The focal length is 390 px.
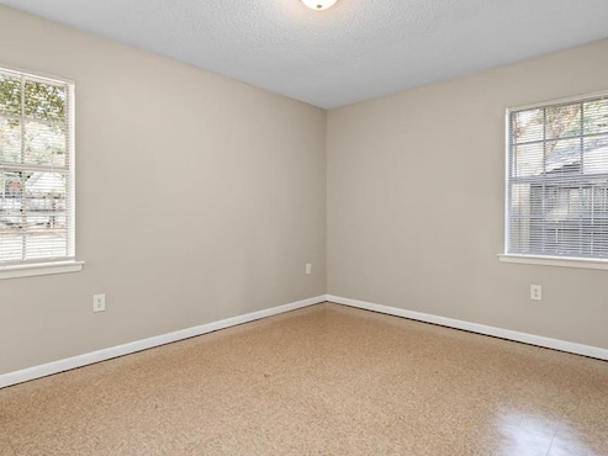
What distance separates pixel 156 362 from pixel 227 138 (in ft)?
6.75

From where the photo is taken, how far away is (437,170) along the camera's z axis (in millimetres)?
3859

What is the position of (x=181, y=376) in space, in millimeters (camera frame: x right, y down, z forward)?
(-819, 994, 2672)

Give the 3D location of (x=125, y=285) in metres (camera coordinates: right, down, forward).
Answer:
(-1.40, 0.44, 3.08)

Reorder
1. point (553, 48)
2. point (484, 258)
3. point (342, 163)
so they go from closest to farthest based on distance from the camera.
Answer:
point (553, 48) → point (484, 258) → point (342, 163)

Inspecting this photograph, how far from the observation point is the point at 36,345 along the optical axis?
262 cm

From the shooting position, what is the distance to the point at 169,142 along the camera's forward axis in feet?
10.8

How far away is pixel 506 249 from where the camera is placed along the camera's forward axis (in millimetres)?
3456

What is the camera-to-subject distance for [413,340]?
342 cm

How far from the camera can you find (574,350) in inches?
122

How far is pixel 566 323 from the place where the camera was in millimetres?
3130

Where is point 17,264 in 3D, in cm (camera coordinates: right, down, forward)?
(-186, 23, 256)

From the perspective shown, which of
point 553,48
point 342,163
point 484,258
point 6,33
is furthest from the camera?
point 342,163

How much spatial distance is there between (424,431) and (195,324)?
7.23 ft

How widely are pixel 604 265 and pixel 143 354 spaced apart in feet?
11.6

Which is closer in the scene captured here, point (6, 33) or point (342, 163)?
point (6, 33)

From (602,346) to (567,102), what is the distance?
1.88 metres

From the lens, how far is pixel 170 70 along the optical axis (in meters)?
3.28

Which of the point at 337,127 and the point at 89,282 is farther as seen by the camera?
the point at 337,127

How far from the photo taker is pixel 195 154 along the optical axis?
350cm

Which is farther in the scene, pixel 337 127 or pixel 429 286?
pixel 337 127

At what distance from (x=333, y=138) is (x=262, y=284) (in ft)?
6.43

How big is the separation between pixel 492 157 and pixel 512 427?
7.45 feet
